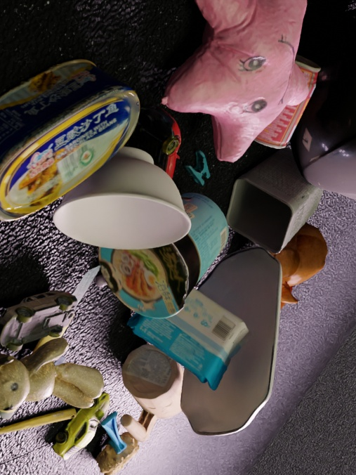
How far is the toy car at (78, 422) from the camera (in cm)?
87.5
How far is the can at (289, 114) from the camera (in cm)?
71.0
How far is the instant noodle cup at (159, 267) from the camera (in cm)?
68.7
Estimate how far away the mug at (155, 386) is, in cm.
91.5
